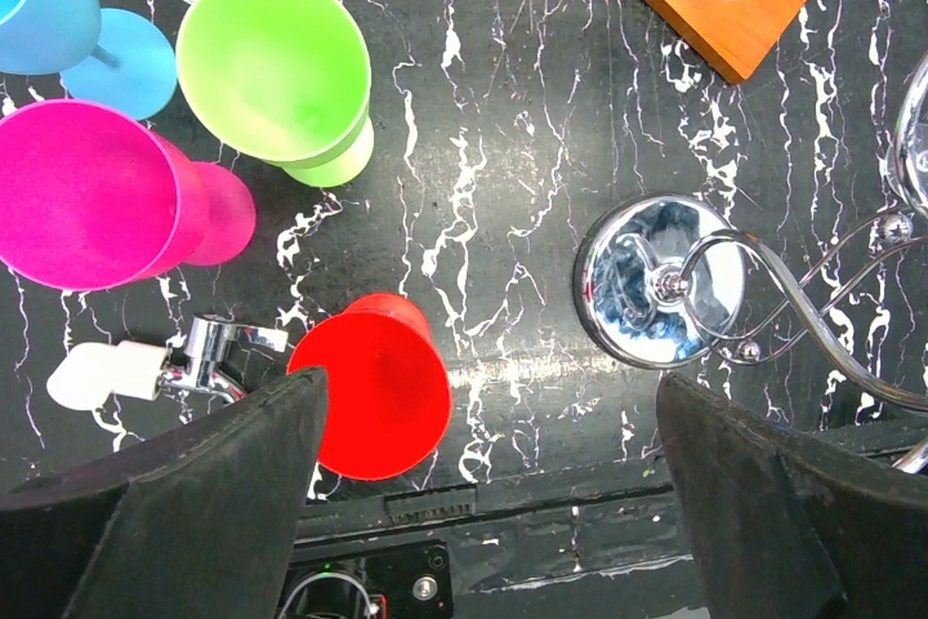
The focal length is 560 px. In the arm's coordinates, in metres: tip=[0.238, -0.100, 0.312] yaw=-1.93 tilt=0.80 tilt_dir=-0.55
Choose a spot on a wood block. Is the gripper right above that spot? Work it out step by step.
Wood block: at (731, 29)
Going straight down, the gripper lands at: (424, 302)
Offset right in the picture ≈ 0.241 m
Offset up in the picture ≈ 0.214 m
Picture right, in the arm's axes = (cos(yaw), sin(yaw)) = (cos(-1.93), sin(-1.93)) = (-0.352, -0.936)
Picture up, in the arm's axes = (-sin(yaw), cos(yaw)) = (0.936, -0.352)
Move = offset right × picture right + offset up × picture up = 0.241 × (-0.352, -0.936) + 0.214 × (0.936, -0.352) = (0.115, -0.301) m
New position = tip + move = (0.238, -0.100) + (0.115, -0.301) = (0.353, -0.401) m
Length of the move = √(0.115² + (-0.301)²) = 0.322 m
Lined up (within 0.02 m)? 0.322 ≥ 0.02, so no
